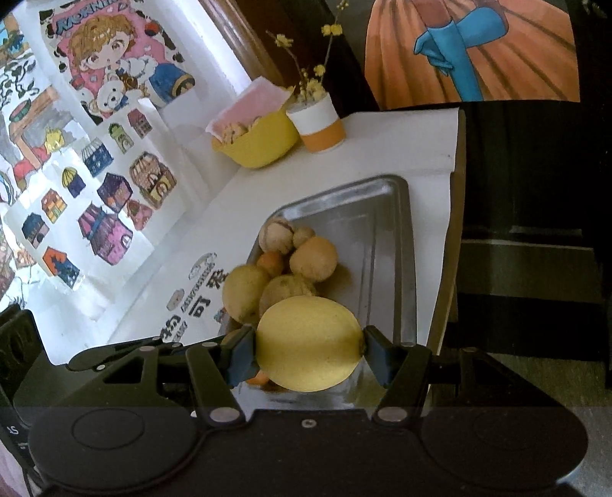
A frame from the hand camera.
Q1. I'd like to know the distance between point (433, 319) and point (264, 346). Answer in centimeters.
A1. 13.9cm

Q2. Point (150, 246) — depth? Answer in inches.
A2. 18.3in

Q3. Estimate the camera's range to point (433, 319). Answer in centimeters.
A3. 20.4cm

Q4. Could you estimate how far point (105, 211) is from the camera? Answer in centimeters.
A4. 39.1cm

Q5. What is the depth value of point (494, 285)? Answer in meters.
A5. 0.777m

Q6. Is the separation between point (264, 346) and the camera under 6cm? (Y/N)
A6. N

